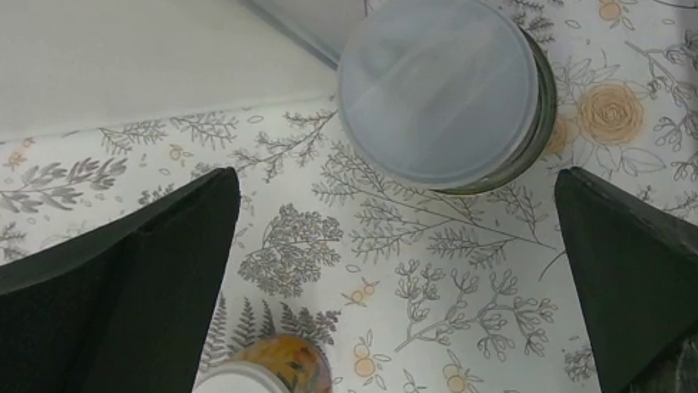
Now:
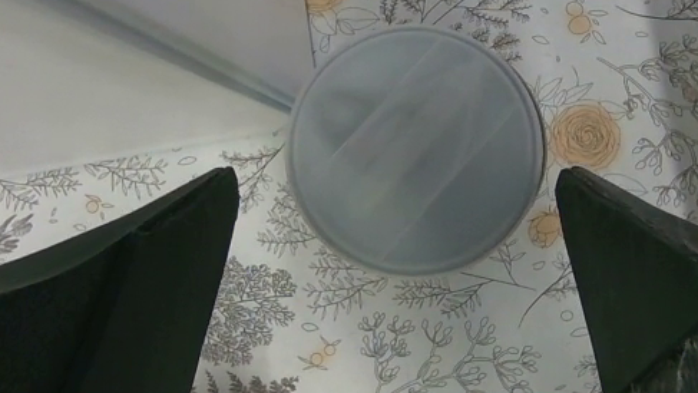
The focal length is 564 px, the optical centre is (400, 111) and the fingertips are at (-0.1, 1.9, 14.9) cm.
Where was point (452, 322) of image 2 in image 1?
[478, 272]
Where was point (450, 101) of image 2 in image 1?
[465, 49]
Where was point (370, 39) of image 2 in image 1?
[406, 0]
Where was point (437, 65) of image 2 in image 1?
[457, 20]
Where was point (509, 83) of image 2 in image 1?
[516, 39]
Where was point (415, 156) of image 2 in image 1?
[433, 92]
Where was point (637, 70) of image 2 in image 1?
[662, 55]
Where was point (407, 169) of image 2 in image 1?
[428, 102]
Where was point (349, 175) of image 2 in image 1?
[379, 109]
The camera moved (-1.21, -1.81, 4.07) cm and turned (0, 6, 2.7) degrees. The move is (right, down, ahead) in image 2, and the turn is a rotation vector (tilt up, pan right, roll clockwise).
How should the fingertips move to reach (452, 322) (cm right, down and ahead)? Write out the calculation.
Same point in image 1: (478, 272)
Lens distortion: small
Corrected for the turn = (478, 272) rotated by (0, -6, -2.7) degrees = (426, 268)
Shift in y = 268 - 322 = -54 px
Pixels from centre = 268 - 111 = 157 px
Depth = (focal length · move down - pixels from centre · move ahead) / shift = (564 · (-1.81) - 157 · 4.07) / (-54) = (-1020.84 - 638.99) / (-54) = -1659.83 / (-54) = 30.7 cm
Right of the camera = (x - centre x) · depth / focal length = (452 - 400) · 30.7 / 564 = 2.8 cm
Down from the camera = (y - centre y) · depth / focal length = (322 - 111) · 30.7 / 564 = 11.5 cm
Offset = (right, down, depth) - fingertips = (2.8, 11.5, 30.7) - (-0.1, 1.9, 14.9) = (2.9, 9.6, 15.8) cm
Would the fingertips close on that exact spot? no
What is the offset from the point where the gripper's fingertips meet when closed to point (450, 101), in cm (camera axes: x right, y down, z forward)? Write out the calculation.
Same point in image 1: (465, 49)
Lens distortion: small
Corrected for the turn = (465, 49) rotated by (0, -6, -2.7) degrees = (403, 48)
Shift in y = 48 - 101 = -53 px
Pixels from centre = 48 - 111 = -63 px
Depth = (focal length · move down - pixels from centre · move ahead) / shift = (564 · (-1.81) - (-63) · 4.07) / (-53) = (-1020.84 - (-256.41)) / (-53) = -764.43 / (-53) = 14.4 cm
Right of the camera = (x - centre x) · depth / focal length = (450 - 400) · 14.4 / 564 = 1.3 cm
Down from the camera = (y - centre y) · depth / focal length = (101 - 111) · 14.4 / 564 = -0.3 cm
Offset = (right, down, depth) - fingertips = (1.3, -0.3, 14.4) - (-0.1, 1.9, 14.9) = (1.4, -2.2, -0.5) cm
Would the fingertips close on that exact spot? maybe
